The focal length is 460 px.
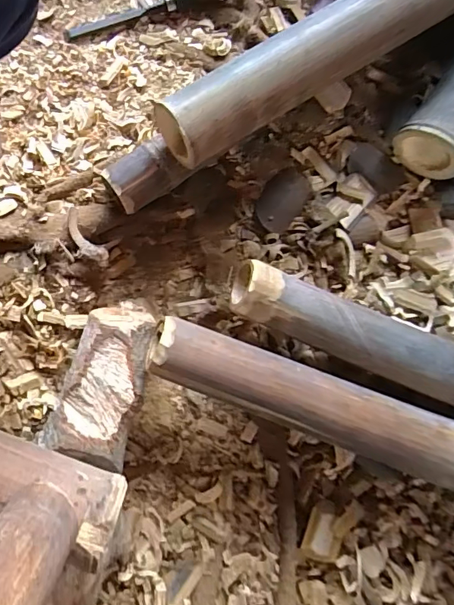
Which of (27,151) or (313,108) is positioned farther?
(313,108)

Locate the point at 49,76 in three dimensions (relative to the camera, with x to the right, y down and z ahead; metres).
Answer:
(-0.216, -0.277, 0.489)

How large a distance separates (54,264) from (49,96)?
0.21 m

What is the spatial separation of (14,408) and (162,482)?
0.17m

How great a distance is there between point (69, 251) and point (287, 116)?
1.013 feet

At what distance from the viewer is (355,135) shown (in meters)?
0.57

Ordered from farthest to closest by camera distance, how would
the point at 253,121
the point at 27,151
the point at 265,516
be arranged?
the point at 265,516 > the point at 27,151 > the point at 253,121

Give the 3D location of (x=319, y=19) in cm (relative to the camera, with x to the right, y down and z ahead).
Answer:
(9.3, -28.3, 43.2)

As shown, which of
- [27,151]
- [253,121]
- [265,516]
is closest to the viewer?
[253,121]

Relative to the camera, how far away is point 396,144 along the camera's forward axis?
0.55 meters

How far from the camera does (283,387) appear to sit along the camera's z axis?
0.46 m

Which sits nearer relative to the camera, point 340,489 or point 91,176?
point 91,176

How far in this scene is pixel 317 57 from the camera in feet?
1.41

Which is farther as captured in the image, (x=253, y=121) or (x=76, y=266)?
(x=76, y=266)

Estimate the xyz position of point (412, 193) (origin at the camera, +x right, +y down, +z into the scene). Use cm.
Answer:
(21.0, -13.8, 58.0)

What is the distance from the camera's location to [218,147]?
17.26 inches

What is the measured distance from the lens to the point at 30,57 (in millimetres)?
482

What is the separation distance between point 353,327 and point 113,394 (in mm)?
235

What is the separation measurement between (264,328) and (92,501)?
0.788 ft

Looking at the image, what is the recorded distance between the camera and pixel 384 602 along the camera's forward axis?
559 millimetres

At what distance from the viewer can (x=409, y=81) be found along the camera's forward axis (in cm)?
57.7

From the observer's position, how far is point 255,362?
0.46 metres

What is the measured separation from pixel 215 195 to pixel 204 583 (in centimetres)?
39.0
